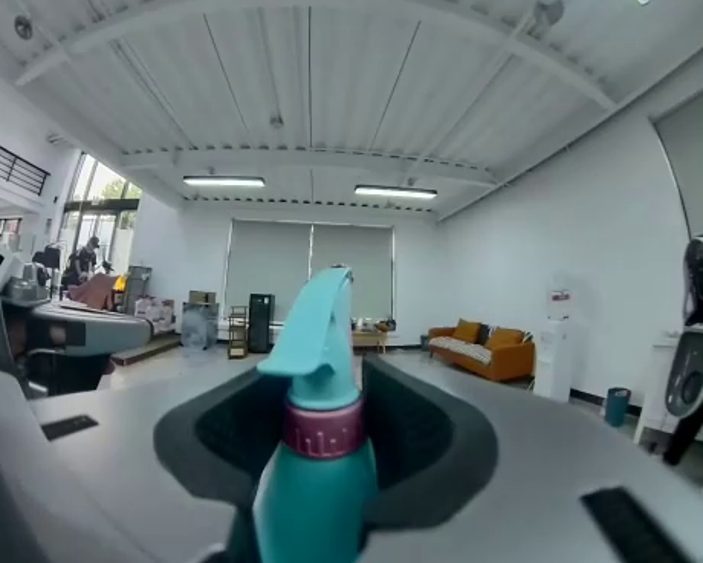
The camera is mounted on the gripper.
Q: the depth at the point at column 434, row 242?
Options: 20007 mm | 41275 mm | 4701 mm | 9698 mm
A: 4701 mm
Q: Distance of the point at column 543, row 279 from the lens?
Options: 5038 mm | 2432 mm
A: 2432 mm
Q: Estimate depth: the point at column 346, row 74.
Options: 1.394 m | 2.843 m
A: 1.394 m
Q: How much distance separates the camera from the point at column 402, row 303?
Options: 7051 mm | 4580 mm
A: 4580 mm
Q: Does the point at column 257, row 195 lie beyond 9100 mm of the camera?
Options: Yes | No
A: No
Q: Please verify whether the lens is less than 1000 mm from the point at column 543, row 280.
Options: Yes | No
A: No
